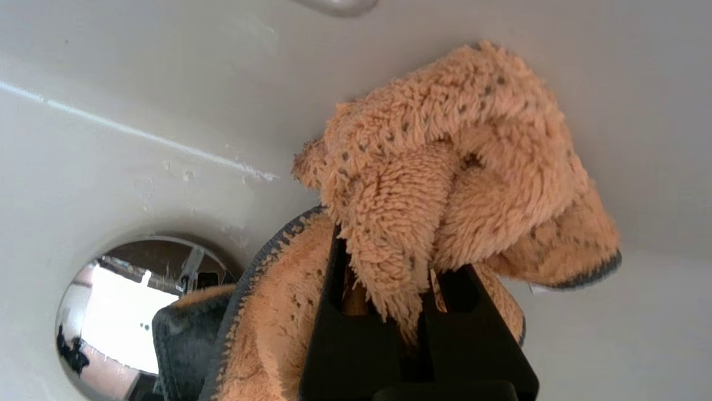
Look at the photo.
From the camera, how far is the chrome drain plug located at (x=123, y=316)? Reply in plain English. -> About 16.3cm.
What's the distance to the surface at (x=24, y=103) from the camera position? Reply in plain English. -> Its depth is about 16.4cm.
Please tell me the depth of the surface at (x=38, y=168) as seen from the camera. Reply in plain English. -> The camera is 16.7cm from the surface at (x=38, y=168).
